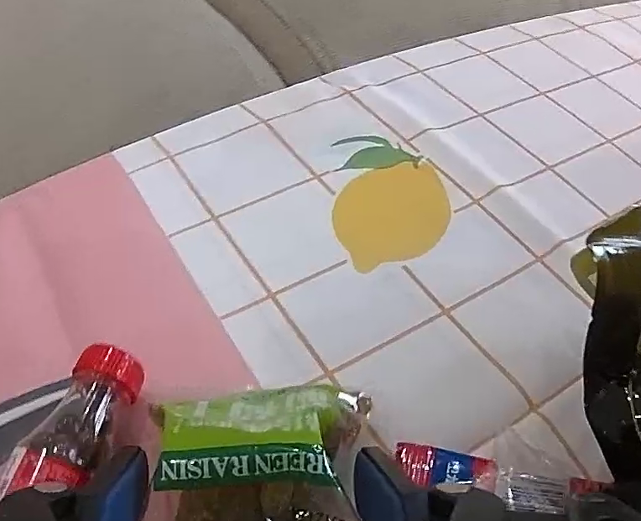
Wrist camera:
Guess how far pixel (82, 270) is from the lens. Tell me briefly.
Pixel (82, 270) appears at a camera distance of 234 mm.
Guess how far pixel (626, 172) is from the lens. Tell me briefly.
Pixel (626, 172) appears at a camera distance of 276 mm.
Guess how far pixel (562, 26) is from the lens. Tell me briefly.
Pixel (562, 26) appears at a camera distance of 384 mm.
